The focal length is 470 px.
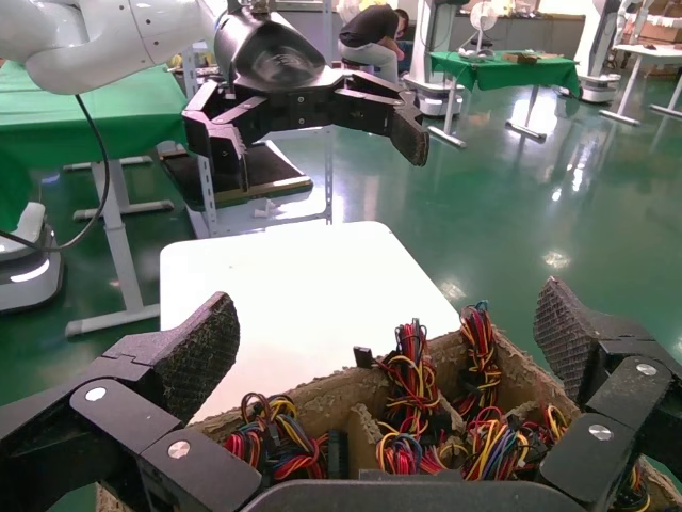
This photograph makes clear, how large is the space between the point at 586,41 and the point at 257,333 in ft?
14.927

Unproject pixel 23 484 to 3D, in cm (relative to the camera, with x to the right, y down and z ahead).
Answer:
(-5.7, 4.1, 8.4)

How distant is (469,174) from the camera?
9.930 ft

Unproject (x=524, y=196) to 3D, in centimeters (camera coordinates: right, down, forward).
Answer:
(110.5, -35.5, 276.7)

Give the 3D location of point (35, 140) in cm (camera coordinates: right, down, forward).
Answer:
(-76.8, -29.1, 118.3)

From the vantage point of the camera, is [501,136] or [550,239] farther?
[501,136]

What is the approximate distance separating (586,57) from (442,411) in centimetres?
470.9

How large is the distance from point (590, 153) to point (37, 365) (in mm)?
3519

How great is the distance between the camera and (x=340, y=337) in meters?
0.807

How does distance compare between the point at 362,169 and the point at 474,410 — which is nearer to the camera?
the point at 474,410

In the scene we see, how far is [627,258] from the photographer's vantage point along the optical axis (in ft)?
7.296

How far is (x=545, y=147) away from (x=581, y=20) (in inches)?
66.02

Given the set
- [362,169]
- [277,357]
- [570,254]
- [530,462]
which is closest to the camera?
[530,462]

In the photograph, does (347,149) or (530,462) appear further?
(347,149)

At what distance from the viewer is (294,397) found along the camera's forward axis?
40.9 cm

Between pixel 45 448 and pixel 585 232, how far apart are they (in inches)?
106.52

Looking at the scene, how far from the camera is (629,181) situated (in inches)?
115.26

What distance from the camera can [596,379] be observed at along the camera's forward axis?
110 millimetres

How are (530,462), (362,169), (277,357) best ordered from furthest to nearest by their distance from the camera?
(362,169), (277,357), (530,462)

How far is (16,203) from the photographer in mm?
1261

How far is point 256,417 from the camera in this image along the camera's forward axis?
37.4 cm

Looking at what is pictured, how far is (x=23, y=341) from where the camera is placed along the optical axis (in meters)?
1.579

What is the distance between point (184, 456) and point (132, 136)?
1.368 m
